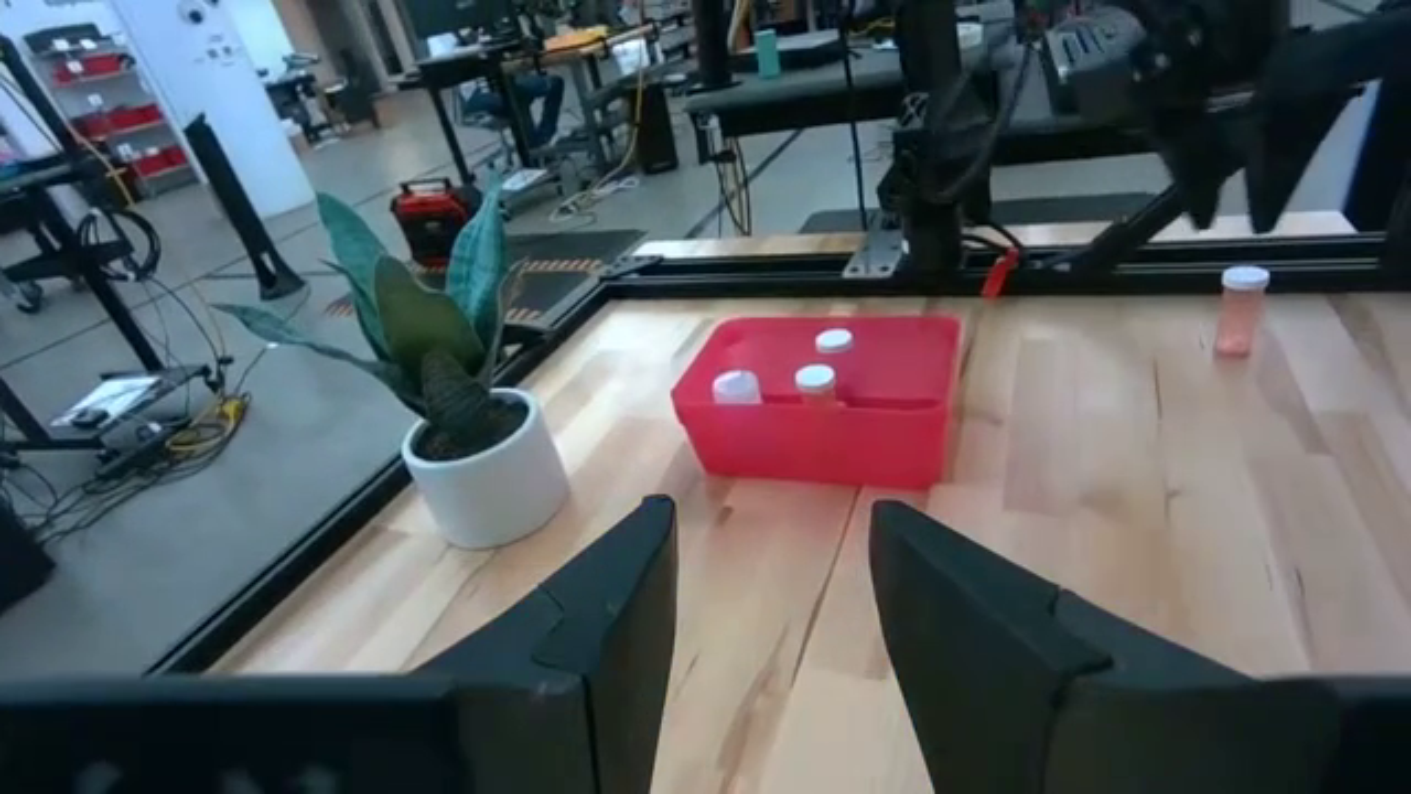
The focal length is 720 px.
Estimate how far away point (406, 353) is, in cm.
42.4
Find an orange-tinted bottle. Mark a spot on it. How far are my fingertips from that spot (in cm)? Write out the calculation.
Where the fingertips would meet: at (778, 528), depth ~ 11.0 cm
Orange-tinted bottle: at (1240, 312), depth ~ 49.6 cm
Ahead = object depth - fingertip depth = 49.6 - 11.0 = 38.6 cm
Right of the fingertips ~ 36.0 cm
Down from the fingertips ~ -8.3 cm
Distance = sqrt(ahead**2 + right**2 + down**2) = sqrt(38.6**2 + 36.0**2 + (-8.3)**2) = 53.4 cm
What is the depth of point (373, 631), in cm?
43.8
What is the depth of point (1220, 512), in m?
0.391
